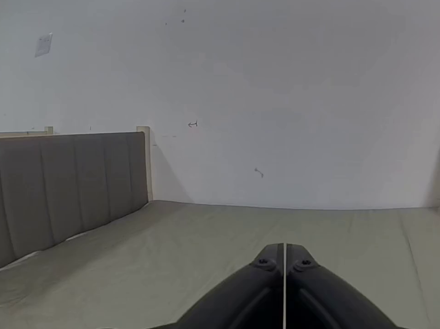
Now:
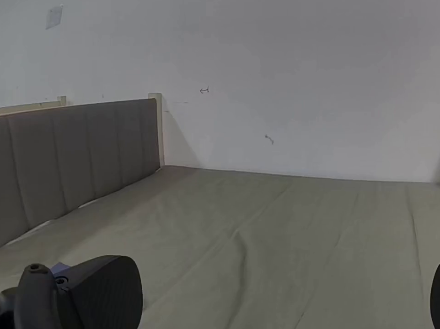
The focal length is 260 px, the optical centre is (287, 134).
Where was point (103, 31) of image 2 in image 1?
[91, 62]
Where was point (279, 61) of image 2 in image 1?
[267, 94]
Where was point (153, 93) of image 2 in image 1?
[141, 127]
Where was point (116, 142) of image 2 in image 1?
[105, 175]
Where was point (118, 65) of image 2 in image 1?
[106, 98]
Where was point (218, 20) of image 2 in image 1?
[206, 54]
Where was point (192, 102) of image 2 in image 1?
[181, 136]
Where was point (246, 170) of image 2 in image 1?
[236, 204]
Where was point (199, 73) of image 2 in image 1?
[188, 106]
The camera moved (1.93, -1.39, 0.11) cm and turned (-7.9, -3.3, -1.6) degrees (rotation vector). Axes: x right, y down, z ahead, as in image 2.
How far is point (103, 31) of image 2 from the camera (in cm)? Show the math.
Match in image 1: (91, 62)
Lens distortion: too large to triangulate
Depth by eye ~ 125.3 cm
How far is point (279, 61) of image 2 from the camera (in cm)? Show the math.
Match in image 1: (267, 94)
Lens distortion: small
Corrected for the turn = (267, 94) rotated by (7.9, 3.3, 1.6) degrees = (283, 56)
Disparity in y = 56 - 61 = -5 px, too small to triangulate
Depth by eye ~ 115.0 cm
